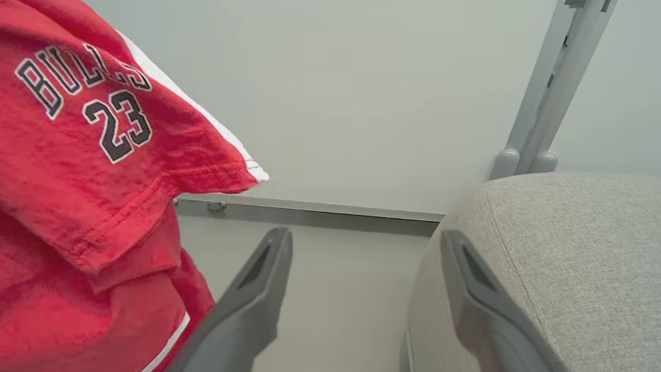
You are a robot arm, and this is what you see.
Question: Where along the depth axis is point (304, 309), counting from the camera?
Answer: 62.5 centimeters

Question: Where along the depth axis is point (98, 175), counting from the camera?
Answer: 20.2 centimeters

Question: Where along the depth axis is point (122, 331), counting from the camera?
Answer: 21.3 centimeters

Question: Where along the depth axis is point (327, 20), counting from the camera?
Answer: 55.6 centimeters

